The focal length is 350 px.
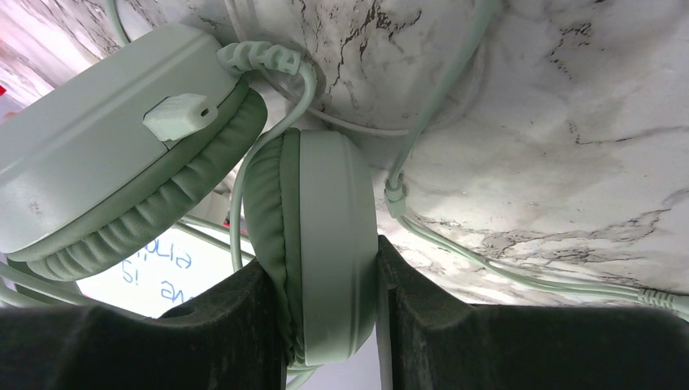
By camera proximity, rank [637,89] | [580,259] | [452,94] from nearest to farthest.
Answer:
[637,89] < [452,94] < [580,259]

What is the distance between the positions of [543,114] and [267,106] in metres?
0.118

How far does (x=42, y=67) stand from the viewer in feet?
0.954

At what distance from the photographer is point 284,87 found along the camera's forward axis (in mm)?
146

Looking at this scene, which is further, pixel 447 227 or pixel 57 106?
pixel 447 227

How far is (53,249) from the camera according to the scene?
102mm

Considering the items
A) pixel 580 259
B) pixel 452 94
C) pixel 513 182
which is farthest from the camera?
pixel 580 259

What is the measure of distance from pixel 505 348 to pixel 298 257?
0.268 ft

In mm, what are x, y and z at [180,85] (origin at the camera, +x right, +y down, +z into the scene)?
(-50, -34, 106)

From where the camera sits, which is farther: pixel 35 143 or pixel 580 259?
pixel 580 259

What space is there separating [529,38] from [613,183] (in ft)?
0.200

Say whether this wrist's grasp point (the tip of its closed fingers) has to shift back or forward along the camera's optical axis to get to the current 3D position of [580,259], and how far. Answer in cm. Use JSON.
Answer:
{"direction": "forward", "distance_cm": 1.9}

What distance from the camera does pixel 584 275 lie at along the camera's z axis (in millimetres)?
181

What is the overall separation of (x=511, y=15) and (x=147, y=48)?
0.103 m

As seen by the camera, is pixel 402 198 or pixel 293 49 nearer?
pixel 293 49

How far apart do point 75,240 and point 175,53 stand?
6.3cm

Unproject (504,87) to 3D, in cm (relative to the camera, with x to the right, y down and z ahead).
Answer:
(4.4, -3.0, 9.6)

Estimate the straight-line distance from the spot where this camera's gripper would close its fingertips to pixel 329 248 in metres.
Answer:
0.040

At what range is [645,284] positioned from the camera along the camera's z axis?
6.33 inches

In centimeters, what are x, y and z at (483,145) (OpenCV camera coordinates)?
(4.8, -1.8, 12.4)

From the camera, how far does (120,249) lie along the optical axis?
0.349ft

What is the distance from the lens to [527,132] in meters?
0.108

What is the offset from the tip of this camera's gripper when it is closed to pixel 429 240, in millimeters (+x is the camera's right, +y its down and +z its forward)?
(61, 10, 89)

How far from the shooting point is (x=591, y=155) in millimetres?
104

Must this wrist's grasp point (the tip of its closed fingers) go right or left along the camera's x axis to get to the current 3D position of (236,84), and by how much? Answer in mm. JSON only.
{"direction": "left", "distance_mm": 33}

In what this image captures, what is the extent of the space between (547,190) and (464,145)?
35 millimetres

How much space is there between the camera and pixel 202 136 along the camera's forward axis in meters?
0.110
